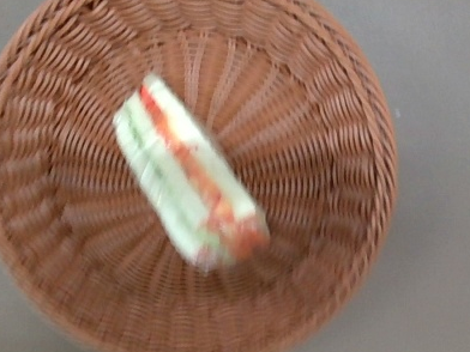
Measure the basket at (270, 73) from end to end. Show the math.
Real size ≈ 28.8 cm
Opposite edges: (34, 12), (335, 312)
Size in the image = √((335 − 34)² + (312 − 12)²) = 425 px
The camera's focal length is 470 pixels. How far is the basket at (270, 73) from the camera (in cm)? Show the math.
Distance from the camera = focal length × real size / size in the image = 470 × 28.8 / 425 = 31.8 cm
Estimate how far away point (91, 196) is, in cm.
36.6
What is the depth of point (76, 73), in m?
0.336
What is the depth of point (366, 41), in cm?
34.3
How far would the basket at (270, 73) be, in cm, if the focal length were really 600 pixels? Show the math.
Distance from the camera = focal length × real size / size in the image = 600 × 28.8 / 425 = 40.7 cm
